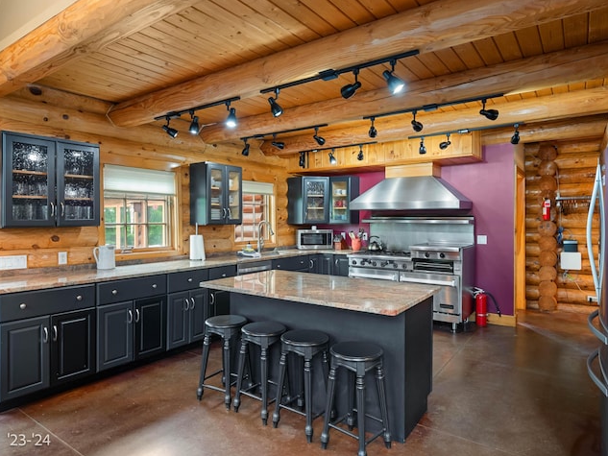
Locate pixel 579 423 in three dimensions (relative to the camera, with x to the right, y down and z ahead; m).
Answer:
(1.94, 1.38, 2.77)

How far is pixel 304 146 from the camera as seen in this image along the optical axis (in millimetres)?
5947

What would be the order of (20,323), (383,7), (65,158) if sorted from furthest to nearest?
1. (65,158)
2. (20,323)
3. (383,7)

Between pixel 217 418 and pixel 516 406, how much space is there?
7.46 ft

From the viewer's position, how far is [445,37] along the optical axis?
2.31 meters

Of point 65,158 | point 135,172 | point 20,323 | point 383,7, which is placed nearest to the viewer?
point 383,7

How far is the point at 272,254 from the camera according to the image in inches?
230

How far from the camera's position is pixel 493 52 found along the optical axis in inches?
120

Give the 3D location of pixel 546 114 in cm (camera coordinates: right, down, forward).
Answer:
(251, -118, 409)

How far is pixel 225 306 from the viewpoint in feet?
15.4

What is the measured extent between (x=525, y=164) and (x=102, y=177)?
19.9 ft

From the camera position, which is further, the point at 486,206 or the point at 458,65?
the point at 486,206

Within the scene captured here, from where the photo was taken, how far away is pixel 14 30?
277cm

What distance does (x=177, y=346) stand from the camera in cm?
414

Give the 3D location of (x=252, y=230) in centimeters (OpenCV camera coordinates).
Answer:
(-84, 5, 640)

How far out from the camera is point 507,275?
5.42 metres

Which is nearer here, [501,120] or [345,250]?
[501,120]

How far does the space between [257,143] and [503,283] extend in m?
4.20

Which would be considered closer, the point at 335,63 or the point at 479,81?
the point at 335,63

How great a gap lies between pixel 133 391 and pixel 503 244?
485 cm

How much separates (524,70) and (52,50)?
11.2 feet

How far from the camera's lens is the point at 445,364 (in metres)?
3.94

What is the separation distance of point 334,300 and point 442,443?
3.78 feet
